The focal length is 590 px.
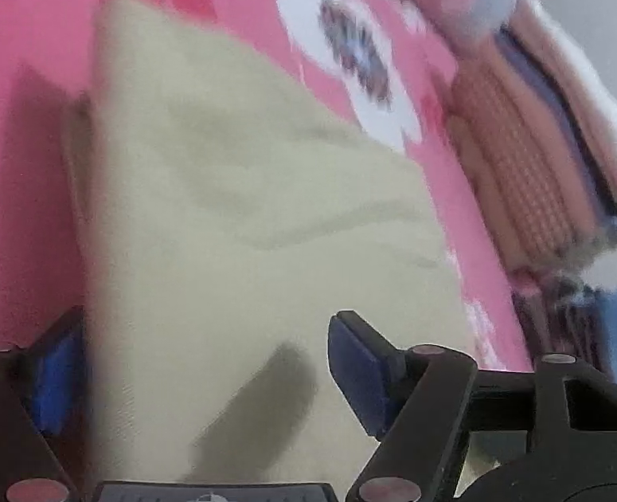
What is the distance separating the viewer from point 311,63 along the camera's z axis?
0.425 metres

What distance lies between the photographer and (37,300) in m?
0.148

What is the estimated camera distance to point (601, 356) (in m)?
0.544

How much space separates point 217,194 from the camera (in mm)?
152

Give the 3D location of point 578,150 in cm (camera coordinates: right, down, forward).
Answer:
(31.4, -10.5, 63.0)

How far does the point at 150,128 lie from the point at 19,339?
6.4cm

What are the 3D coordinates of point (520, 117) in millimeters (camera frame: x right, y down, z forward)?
(264, -155, 688)

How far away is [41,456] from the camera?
6.6 centimetres

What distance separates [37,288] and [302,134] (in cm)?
10.1

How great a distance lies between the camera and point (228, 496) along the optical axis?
0.214 ft

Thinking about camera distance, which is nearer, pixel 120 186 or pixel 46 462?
pixel 46 462

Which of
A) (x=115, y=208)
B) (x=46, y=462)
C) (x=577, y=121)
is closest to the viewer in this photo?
(x=46, y=462)

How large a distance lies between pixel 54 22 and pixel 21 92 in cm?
4.7

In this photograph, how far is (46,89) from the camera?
0.184 m

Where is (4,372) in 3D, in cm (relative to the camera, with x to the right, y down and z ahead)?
(-4.7, 2.1, 8.5)

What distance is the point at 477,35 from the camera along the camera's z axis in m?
1.047

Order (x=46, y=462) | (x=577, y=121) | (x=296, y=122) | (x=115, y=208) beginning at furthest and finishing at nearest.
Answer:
(x=577, y=121) > (x=296, y=122) > (x=115, y=208) > (x=46, y=462)

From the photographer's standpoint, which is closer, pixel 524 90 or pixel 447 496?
pixel 447 496

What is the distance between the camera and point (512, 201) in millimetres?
691

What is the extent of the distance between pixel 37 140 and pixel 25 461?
0.134 meters

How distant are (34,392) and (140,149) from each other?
68 millimetres

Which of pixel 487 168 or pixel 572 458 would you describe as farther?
pixel 487 168

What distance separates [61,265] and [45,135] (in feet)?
0.153
